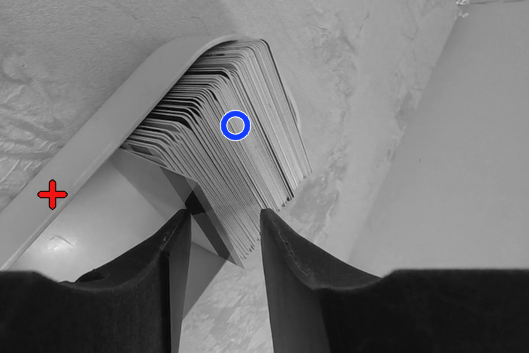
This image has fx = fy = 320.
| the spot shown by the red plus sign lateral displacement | left: 0.065 m |
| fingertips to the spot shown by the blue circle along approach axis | 0.023 m |
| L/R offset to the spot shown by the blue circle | right: 0.004 m |
